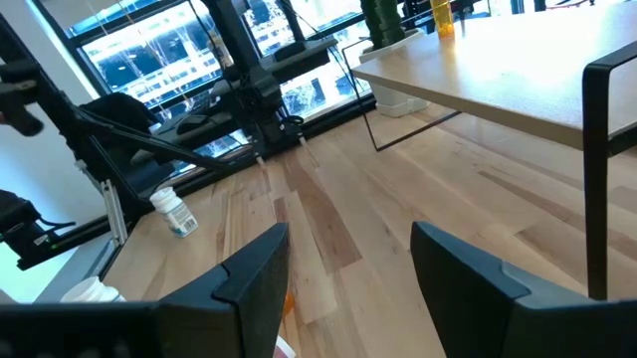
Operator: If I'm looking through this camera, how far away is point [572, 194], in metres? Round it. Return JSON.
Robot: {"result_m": 0.32}
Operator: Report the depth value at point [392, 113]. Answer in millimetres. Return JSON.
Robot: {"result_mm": 665}
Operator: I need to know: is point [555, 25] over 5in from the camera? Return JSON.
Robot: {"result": true}
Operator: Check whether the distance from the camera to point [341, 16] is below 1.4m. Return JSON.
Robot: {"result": false}
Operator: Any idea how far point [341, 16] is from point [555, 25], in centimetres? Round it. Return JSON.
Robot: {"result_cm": 325}
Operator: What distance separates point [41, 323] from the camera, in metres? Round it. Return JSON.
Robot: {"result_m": 0.03}
